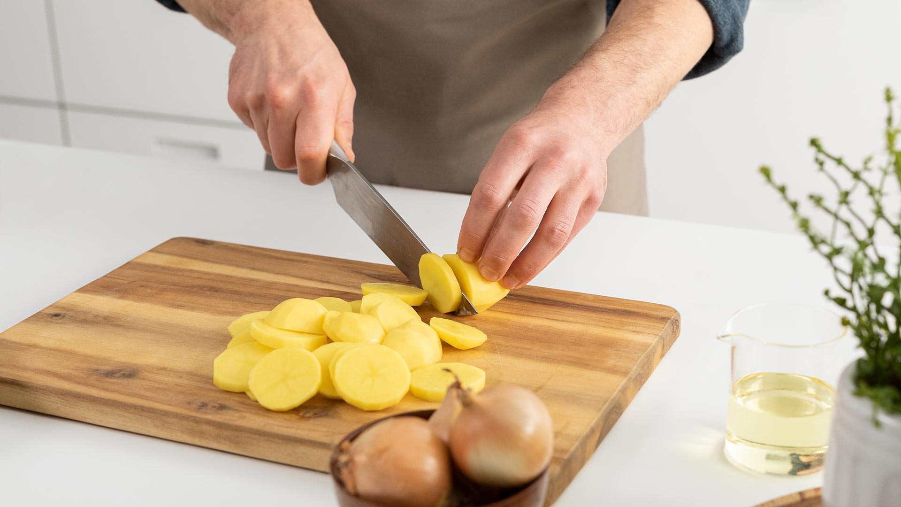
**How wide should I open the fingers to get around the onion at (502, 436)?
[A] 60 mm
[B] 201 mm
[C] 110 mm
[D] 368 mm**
[A] 60 mm

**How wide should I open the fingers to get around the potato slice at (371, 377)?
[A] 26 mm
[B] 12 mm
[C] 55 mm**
[C] 55 mm

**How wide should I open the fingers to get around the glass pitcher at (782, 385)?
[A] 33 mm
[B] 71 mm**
[B] 71 mm

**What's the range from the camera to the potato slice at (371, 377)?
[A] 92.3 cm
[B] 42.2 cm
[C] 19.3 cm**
[A] 92.3 cm

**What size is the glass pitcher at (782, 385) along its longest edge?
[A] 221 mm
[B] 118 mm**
[B] 118 mm

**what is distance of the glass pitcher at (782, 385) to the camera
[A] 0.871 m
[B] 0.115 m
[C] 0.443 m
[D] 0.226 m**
[A] 0.871 m

